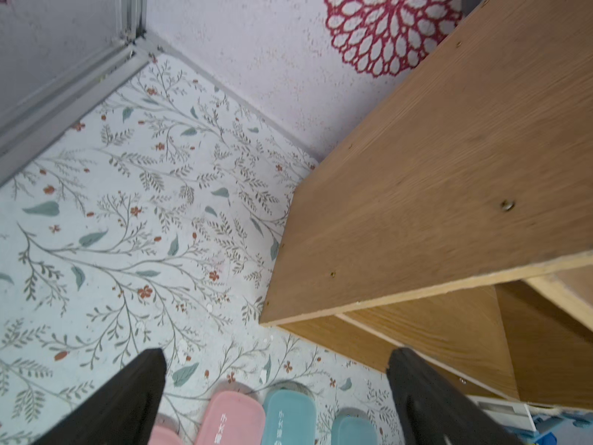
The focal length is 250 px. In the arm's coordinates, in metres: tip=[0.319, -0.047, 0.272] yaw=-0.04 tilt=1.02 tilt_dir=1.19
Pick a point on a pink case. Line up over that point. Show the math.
Pink case: at (235, 418)
Going straight down, the gripper lands at: (179, 356)
Gap right in the image ≈ 0.070 m
Gap up in the image ≈ -0.061 m
Image right, in the arm's axes = (cos(yaw), sin(yaw)) = (cos(-0.04), sin(-0.04)) = (0.999, -0.040)
Image up, in the arm's axes = (-sin(yaw), cos(yaw)) = (0.040, 0.999)
Move = gap right × image right + gap up × image up = 0.070 × (0.999, -0.040) + (-0.061) × (0.040, 0.999) = (0.067, -0.064) m
Goal = tip + move = (0.319, -0.047) + (0.067, -0.064) = (0.386, -0.111) m
Length of the move = √(0.067² + (-0.064)²) = 0.093 m
Lined up before moving (within 0.02 m)? 0.093 ≥ 0.02, so no
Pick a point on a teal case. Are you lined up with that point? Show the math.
Teal case: at (290, 428)
Going straight down, the gripper lands at: (179, 356)
Gap right in the image ≈ 0.143 m
Gap up in the image ≈ -0.078 m
Image right, in the arm's axes = (cos(yaw), sin(yaw)) = (cos(-0.04), sin(-0.04)) = (0.999, -0.040)
Image up, in the arm's axes = (-sin(yaw), cos(yaw)) = (0.040, 0.999)
Move = gap right × image right + gap up × image up = 0.143 × (0.999, -0.040) + (-0.078) × (0.040, 0.999) = (0.140, -0.084) m
Goal = tip + move = (0.319, -0.047) + (0.140, -0.084) = (0.459, -0.131) m
Length of the move = √(0.140² + (-0.084)²) = 0.163 m
Lined up (within 0.02 m)? 0.163 ≥ 0.02, so no
